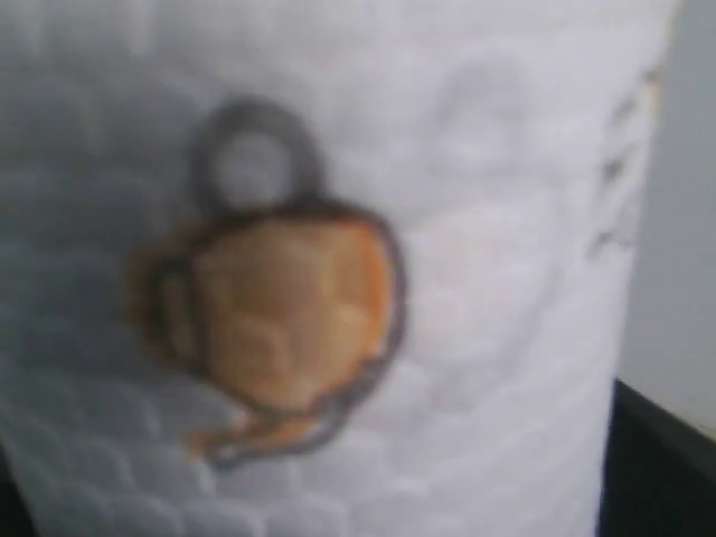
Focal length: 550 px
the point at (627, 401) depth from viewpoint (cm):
10.3
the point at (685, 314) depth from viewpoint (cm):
35.1
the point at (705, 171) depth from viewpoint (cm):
31.6
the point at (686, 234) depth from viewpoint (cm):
33.5
